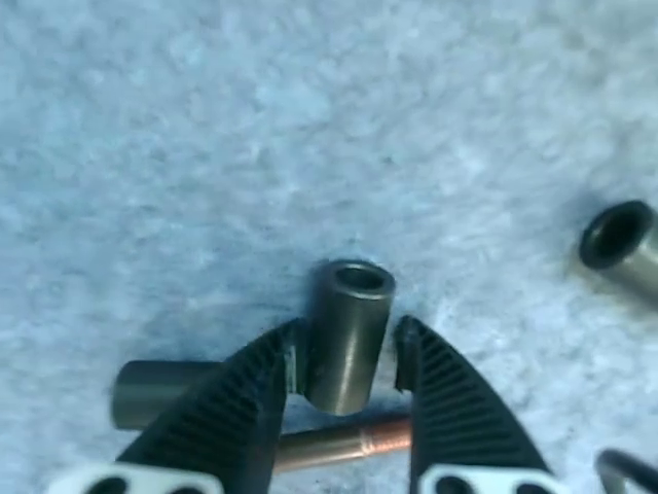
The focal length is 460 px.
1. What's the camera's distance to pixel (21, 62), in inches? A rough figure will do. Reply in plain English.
Pixel (21, 62) lies at roughly 4 inches from the camera.
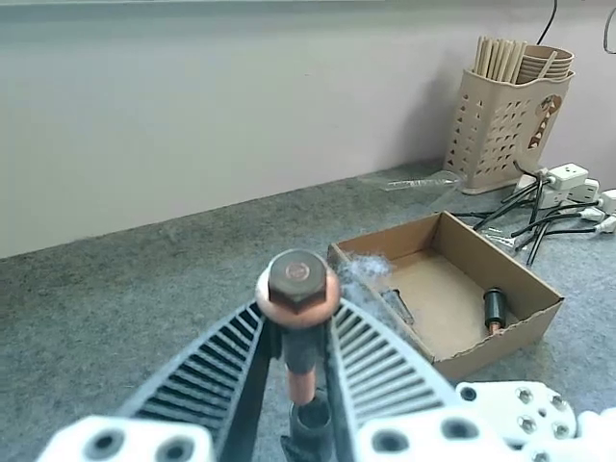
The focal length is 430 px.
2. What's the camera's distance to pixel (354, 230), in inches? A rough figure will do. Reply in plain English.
Pixel (354, 230) lies at roughly 21 inches from the camera.
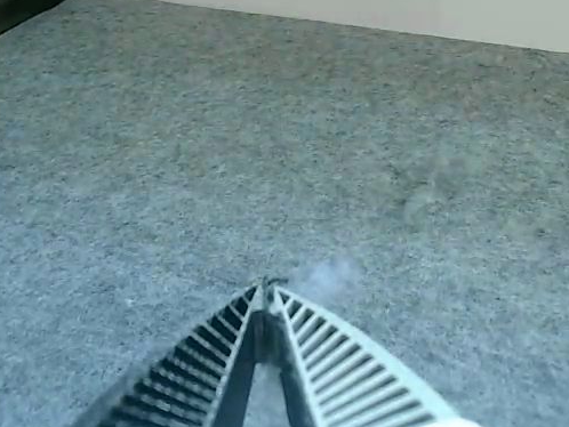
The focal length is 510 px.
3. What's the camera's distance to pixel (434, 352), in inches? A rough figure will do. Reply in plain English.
Pixel (434, 352) lies at roughly 9 inches from the camera.
